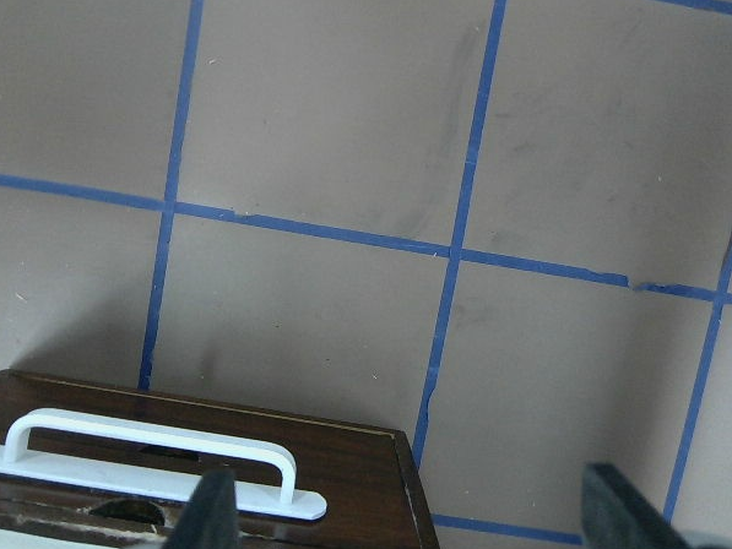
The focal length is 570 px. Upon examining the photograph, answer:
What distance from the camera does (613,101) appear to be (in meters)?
0.482

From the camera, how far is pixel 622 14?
0.474 m

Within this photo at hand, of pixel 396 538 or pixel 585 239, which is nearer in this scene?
pixel 396 538

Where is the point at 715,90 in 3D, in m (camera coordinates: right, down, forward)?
(0.302, -0.159, 0.484)

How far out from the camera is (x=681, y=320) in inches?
19.89

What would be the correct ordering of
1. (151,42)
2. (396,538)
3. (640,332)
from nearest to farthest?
(396,538), (151,42), (640,332)

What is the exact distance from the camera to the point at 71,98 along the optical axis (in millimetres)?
467

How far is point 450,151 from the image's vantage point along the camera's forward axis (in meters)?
0.483

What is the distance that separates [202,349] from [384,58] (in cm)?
29.4

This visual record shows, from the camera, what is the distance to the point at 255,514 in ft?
1.095

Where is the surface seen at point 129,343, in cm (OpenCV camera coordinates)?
(-20.5, 6.0, 49.1)

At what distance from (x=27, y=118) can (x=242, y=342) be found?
0.258 m

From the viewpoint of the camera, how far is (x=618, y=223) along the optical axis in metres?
0.494

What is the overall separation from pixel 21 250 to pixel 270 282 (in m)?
0.211

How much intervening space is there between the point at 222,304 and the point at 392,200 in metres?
0.172

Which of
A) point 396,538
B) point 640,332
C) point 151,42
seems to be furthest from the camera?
point 640,332

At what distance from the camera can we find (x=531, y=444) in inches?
20.22

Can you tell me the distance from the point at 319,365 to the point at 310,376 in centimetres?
1.2

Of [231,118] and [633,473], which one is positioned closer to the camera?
[231,118]

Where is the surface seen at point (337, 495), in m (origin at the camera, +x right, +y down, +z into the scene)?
(-0.019, 0.146, 0.376)

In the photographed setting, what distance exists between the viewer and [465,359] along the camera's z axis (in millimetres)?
503

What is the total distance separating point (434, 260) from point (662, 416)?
25.4cm
